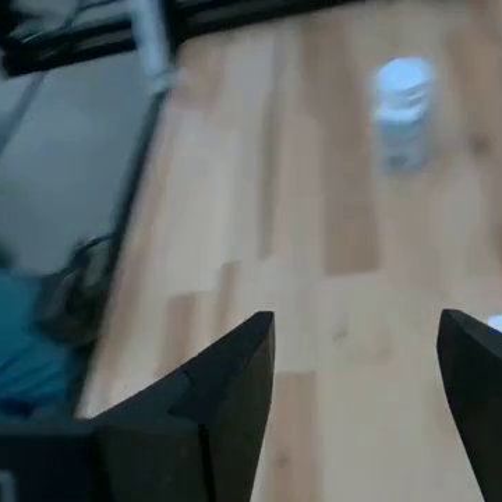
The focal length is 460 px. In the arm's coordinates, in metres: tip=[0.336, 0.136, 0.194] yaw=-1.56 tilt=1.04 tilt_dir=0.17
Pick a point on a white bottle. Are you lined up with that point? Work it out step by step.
White bottle: at (403, 78)
Going straight down, the gripper lands at: (422, 492)
Error right in the image: about 0.030 m (as if seen from straight overhead; perspective puts the point's pixel left of the landing spot)
Error up in the image: about 0.265 m
Image right, in the arm's axes = (cos(yaw), sin(yaw)) = (cos(-1.56), sin(-1.56)) = (0.011, -1.000)
Image up, in the arm's axes = (-sin(yaw), cos(yaw)) = (1.000, 0.011)
Move = error right * image right + error up * image up = 0.030 * (0.011, -1.000) + 0.265 * (1.000, 0.011) = (0.265, -0.027) m
New position = tip + move = (0.336, 0.136) + (0.265, -0.027) = (0.601, 0.109) m
Length of the move = sqrt(0.265^2 + (-0.027)^2) = 0.266 m
Lined up (within 0.02 m)? 0.266 >= 0.02, so no
